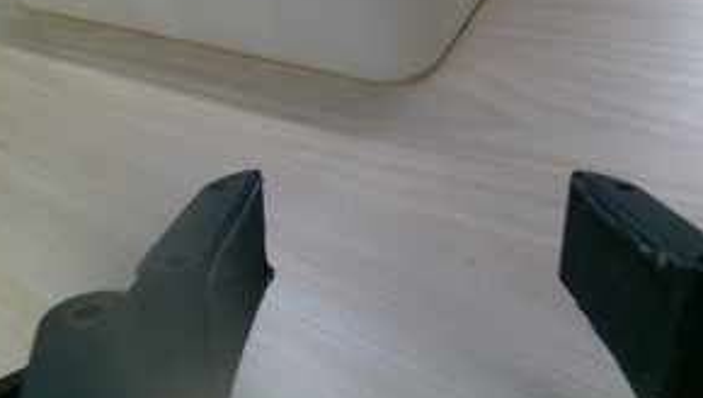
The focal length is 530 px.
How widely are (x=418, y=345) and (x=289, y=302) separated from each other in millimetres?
41

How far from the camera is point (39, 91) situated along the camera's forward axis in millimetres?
262

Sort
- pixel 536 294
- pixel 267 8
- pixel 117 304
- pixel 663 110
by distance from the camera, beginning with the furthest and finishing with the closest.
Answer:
pixel 267 8
pixel 663 110
pixel 536 294
pixel 117 304

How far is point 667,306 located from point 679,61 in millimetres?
171

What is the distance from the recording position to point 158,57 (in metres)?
0.26

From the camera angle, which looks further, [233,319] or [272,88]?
[272,88]

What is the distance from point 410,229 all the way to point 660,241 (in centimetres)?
10.1

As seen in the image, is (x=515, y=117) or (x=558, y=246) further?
(x=515, y=117)

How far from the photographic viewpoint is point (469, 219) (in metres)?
0.17

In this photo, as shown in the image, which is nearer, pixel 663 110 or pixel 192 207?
pixel 192 207

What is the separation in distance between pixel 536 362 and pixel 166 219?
131 millimetres

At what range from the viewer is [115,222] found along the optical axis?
0.637 ft

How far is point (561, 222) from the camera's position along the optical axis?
0.527 feet

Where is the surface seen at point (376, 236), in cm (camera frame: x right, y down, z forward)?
(0.8, 1.2, 17.0)

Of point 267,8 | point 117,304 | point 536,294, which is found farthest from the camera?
point 267,8

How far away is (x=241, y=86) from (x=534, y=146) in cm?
12.9

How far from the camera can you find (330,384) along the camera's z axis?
141 millimetres

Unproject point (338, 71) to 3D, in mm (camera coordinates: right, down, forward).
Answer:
(-5, -54, 221)

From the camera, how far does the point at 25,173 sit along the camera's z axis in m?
0.22

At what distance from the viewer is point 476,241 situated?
162mm

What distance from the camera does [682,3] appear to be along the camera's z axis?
8.80 inches

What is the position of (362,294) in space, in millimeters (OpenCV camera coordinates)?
(3, 28, 157)

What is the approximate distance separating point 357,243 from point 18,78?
216mm
